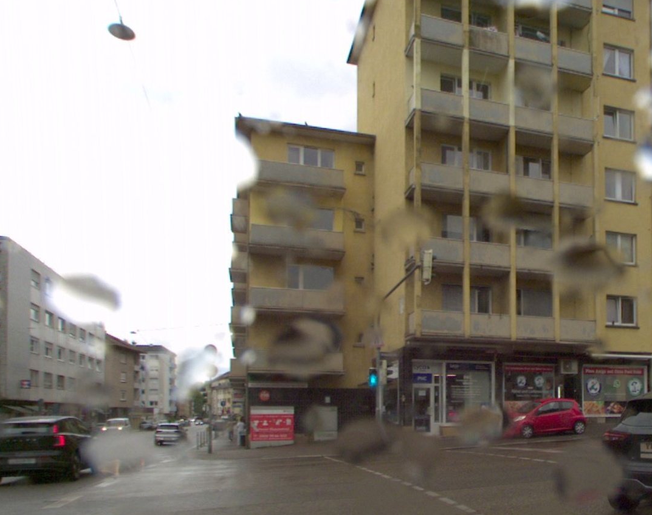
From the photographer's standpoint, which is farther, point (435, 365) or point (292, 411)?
point (292, 411)

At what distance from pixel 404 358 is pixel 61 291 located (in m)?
49.9

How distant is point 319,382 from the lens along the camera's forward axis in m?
29.1

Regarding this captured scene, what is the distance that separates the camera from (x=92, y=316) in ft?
252

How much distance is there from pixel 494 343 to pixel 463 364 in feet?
5.22

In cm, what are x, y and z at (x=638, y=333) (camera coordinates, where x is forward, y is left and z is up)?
(2559, -1461, -320)

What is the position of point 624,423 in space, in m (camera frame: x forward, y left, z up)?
(6.12, -3.44, -1.81)

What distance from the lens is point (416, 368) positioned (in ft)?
79.9

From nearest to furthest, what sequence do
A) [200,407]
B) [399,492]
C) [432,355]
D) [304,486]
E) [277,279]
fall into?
1. [399,492]
2. [304,486]
3. [432,355]
4. [200,407]
5. [277,279]

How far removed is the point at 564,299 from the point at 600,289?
6.20ft

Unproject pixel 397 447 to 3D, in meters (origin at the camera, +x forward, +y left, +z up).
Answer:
(20.17, -2.55, -6.57)

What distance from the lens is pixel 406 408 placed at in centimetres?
2345

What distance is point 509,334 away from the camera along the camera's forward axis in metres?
23.3

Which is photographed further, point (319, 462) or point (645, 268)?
point (645, 268)

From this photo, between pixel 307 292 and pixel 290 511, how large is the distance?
2102 cm

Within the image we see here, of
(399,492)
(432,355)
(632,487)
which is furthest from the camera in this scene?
(432,355)

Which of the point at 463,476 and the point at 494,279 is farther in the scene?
the point at 494,279

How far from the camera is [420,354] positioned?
79.2 ft

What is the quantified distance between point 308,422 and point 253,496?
1955 centimetres

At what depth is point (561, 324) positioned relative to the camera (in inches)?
939

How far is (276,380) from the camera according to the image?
94.5 ft

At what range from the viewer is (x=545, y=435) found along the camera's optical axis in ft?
70.1

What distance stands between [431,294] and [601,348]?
27.9 ft
